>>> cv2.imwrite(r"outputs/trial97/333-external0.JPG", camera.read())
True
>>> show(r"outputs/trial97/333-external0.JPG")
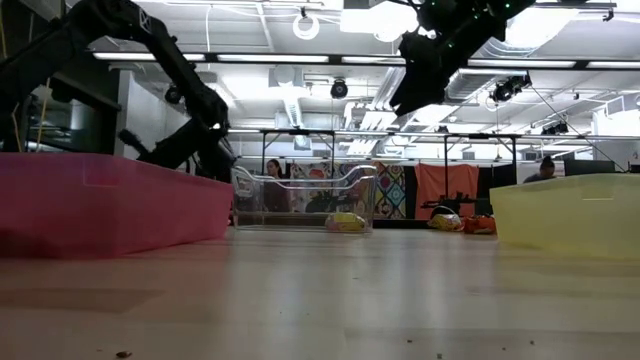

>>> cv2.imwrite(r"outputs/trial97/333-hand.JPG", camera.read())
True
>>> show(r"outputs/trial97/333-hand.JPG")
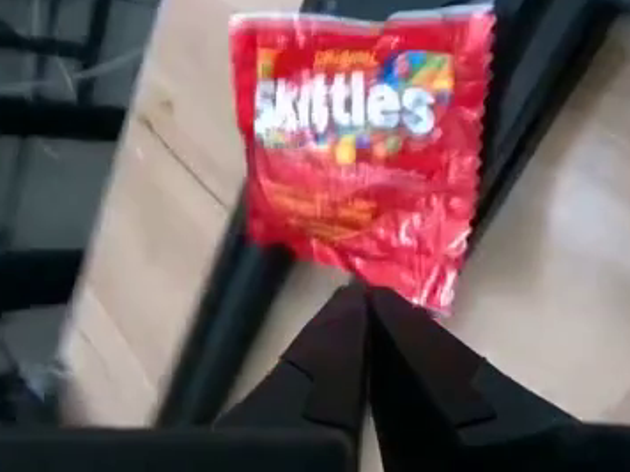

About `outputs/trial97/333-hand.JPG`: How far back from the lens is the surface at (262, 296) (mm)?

203 millimeters

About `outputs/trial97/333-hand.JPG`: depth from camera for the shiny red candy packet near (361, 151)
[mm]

147 millimeters

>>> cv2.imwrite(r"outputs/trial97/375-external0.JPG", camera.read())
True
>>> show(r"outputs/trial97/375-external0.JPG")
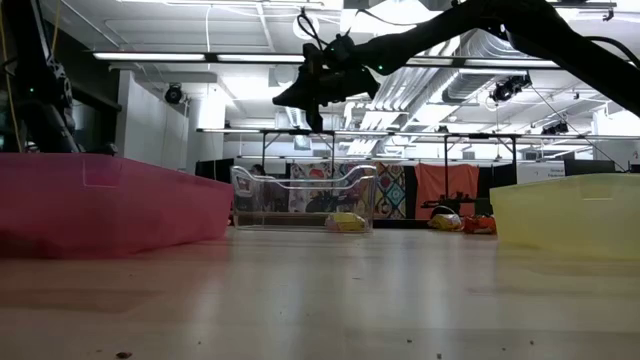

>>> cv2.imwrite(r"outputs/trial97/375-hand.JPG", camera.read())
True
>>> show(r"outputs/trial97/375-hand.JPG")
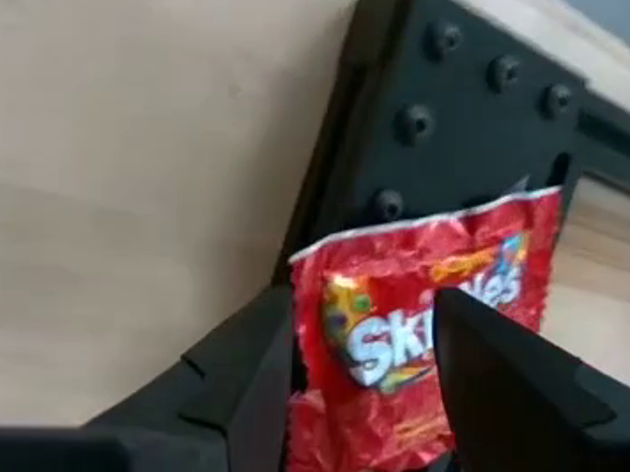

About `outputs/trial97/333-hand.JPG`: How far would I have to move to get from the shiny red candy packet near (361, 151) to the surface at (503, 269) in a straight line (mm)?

49 millimeters

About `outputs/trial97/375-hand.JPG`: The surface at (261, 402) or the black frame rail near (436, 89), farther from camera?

The black frame rail near (436, 89)

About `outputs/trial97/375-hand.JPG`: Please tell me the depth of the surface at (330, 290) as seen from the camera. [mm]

121 millimeters

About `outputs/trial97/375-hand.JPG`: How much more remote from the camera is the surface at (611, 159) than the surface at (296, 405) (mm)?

38 millimeters

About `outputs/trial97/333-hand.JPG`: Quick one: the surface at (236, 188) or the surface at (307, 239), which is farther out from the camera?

The surface at (236, 188)

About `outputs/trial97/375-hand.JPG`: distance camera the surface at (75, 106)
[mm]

119 millimeters

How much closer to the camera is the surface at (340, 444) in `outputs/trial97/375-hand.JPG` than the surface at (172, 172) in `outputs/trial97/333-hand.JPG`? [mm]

123 millimeters

